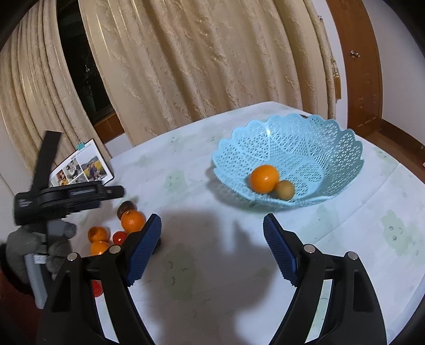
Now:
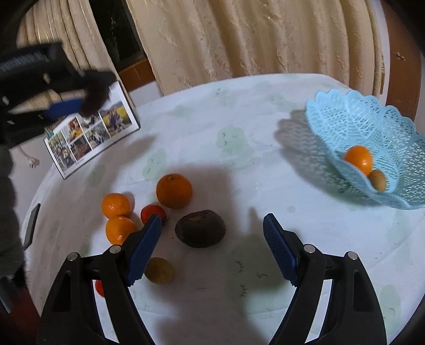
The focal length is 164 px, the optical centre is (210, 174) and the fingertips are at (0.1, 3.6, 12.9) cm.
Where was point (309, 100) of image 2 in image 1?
[223, 139]
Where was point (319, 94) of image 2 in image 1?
[236, 130]
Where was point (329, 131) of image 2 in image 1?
[247, 158]
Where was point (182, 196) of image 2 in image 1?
[137, 224]
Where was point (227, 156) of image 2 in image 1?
[169, 193]
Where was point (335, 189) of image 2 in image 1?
[247, 204]
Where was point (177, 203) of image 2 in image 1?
[134, 229]
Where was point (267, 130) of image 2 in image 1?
[202, 169]
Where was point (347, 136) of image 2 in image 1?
[268, 157]
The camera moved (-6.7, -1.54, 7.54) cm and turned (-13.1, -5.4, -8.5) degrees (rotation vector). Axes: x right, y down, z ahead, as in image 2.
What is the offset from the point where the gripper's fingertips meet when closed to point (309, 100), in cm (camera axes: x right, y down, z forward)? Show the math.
Match in image 1: (223, 139)
Lens distortion: too large to triangulate
Depth by eye ≈ 15.9 cm
Right of the camera ≈ 12.1 cm
Down from the camera ≈ -9.0 cm
From the fingertips = (right, down, depth) − fingertips = (12.1, -9.0, 15.9) − (0.1, 3.6, 12.9) = (12.0, -12.6, 3.0) cm
If I closed now, would that point be between the fingertips? no
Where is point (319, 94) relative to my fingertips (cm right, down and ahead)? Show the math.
Match in image 1: (236, 130)
Lens distortion: too large to triangulate
Depth by eye ≈ 17.0 cm
Right of the camera ≈ 15.2 cm
Down from the camera ≈ -11.1 cm
From the fingertips = (right, down, depth) − fingertips = (15.2, -11.1, 17.0) − (0.1, 3.6, 12.9) = (15.1, -14.7, 4.1) cm
If I closed now, would that point be between the fingertips? no
